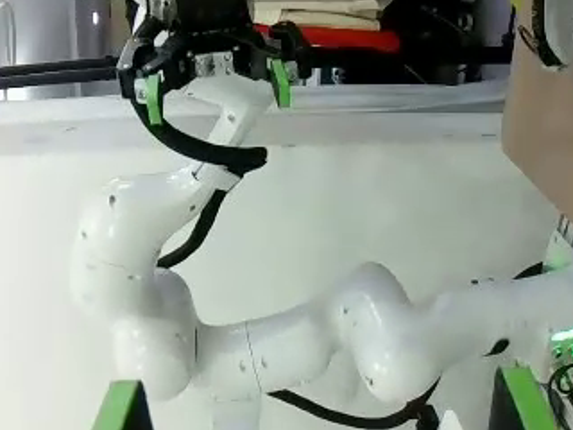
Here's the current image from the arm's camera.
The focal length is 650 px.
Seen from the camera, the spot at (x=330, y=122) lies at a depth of 2.05 m.
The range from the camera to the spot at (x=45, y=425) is 2.29 m.
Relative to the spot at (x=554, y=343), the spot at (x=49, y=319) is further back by 1.14 m.
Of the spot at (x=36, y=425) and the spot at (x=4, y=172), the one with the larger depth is the spot at (x=36, y=425).
